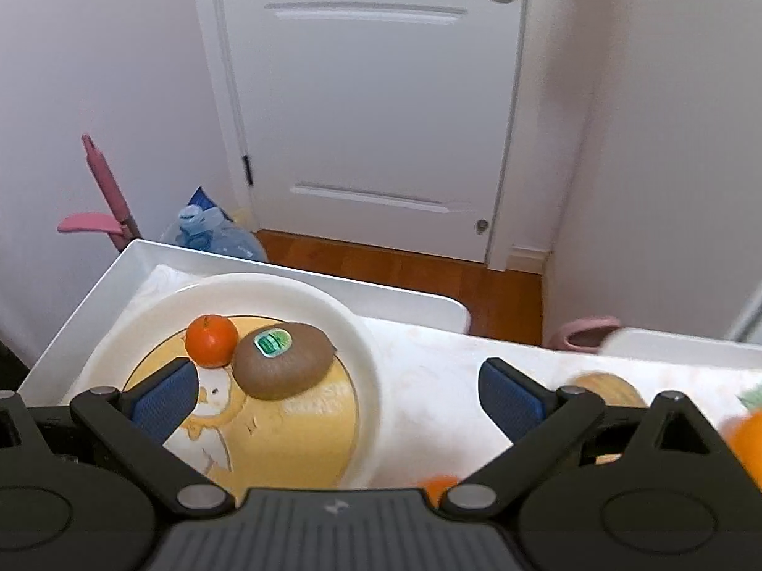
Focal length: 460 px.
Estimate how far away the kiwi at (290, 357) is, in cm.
28.6
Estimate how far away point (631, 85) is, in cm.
68.2
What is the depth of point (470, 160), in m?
1.182
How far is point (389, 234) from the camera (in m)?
1.449
